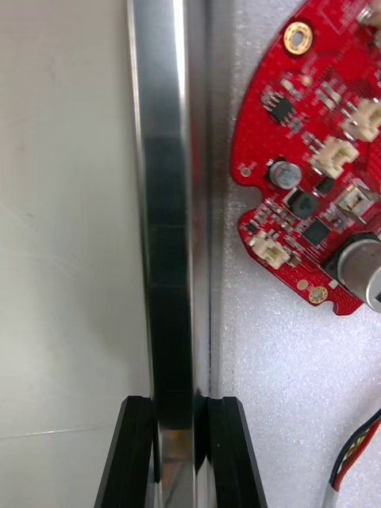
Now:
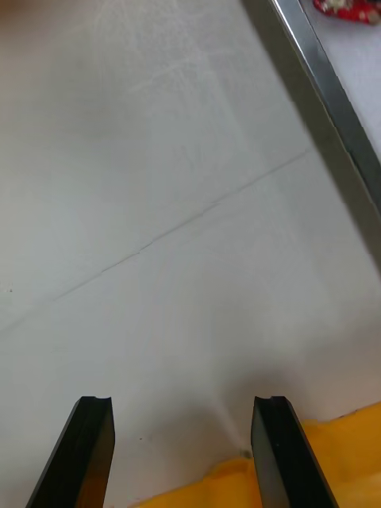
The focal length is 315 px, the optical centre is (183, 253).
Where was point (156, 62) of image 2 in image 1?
out of view
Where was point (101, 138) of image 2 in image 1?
out of view
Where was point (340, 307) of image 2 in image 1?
out of view
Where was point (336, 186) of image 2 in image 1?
out of view
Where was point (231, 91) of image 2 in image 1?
out of view
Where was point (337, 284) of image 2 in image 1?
out of view
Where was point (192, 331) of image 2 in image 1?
out of view
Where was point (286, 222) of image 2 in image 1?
out of view
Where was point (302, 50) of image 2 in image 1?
out of view
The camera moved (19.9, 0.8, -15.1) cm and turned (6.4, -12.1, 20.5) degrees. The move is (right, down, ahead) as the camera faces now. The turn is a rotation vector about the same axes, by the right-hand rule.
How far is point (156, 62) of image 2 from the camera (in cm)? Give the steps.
In image 1: out of view, so can't triangulate
Depth by eye: about 20.3 cm
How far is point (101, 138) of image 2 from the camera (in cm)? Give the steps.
In image 1: out of view, so can't triangulate
Depth by eye: about 21.7 cm
